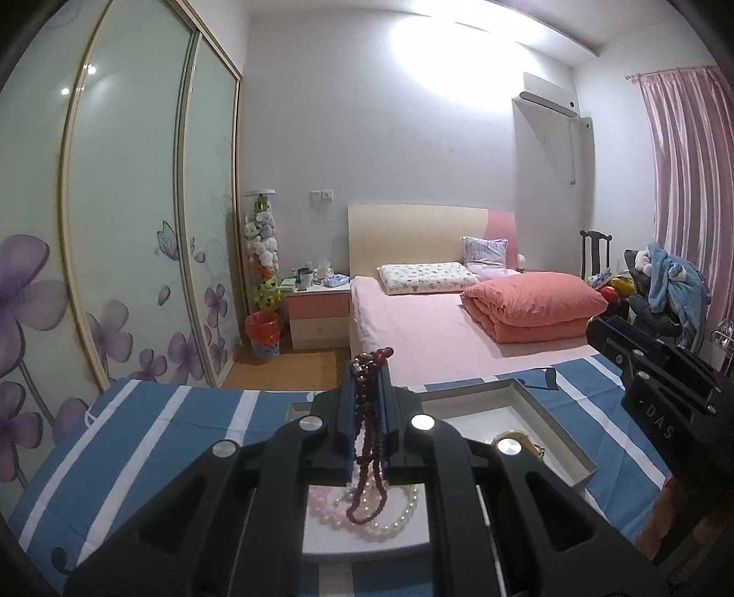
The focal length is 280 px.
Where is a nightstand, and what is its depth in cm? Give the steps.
Position in the image: (317, 312)
Endpoints: (316, 284), (320, 348)
Size in pixels = √((320 − 316)² + (348 − 284)²) = 64 px
Actual size ≈ 46.6 cm
Distance = focal length × actual size / size in pixels = 280 × 46.6 / 64 = 203.9 cm
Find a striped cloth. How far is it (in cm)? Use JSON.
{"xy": [146, 432], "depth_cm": 28.0}
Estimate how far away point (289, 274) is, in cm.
220.1
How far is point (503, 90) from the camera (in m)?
1.888
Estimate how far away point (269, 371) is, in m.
1.755
